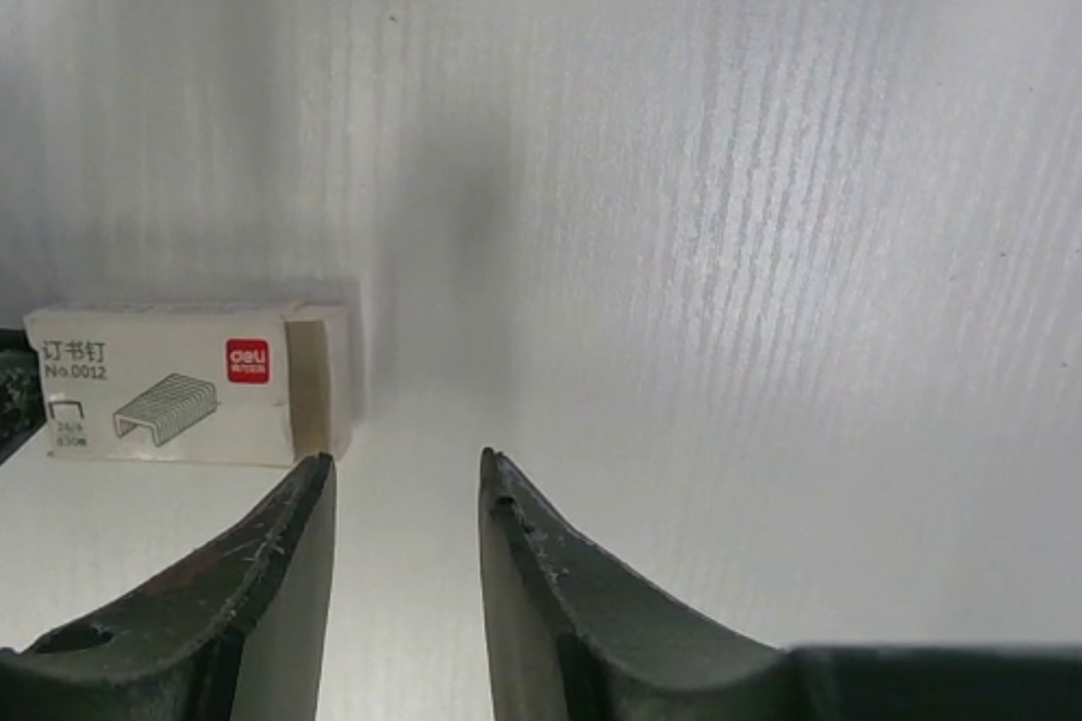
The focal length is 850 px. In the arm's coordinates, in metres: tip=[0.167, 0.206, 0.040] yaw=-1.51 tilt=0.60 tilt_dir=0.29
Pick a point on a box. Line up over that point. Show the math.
Box: at (227, 383)
Spot straight below the gripper: (430, 411)
Offset right in the image ≈ -0.037 m
Offset up in the image ≈ 0.010 m
Image right, in the arm's axes = (cos(yaw), sin(yaw)) = (cos(-1.51), sin(-1.51)) = (0.061, -0.998)
Image up, in the arm's axes = (-sin(yaw), cos(yaw)) = (0.998, 0.061)
Move = offset right × image right + offset up × image up = -0.037 × (0.061, -0.998) + 0.010 × (0.998, 0.061) = (0.008, 0.038) m
Goal = tip + move = (0.167, 0.206) + (0.008, 0.038) = (0.175, 0.244) m
Length of the move = √(0.008² + 0.038²) = 0.039 m
Lined up before the move (within 0.02 m)? 0.039 ≥ 0.02, so no
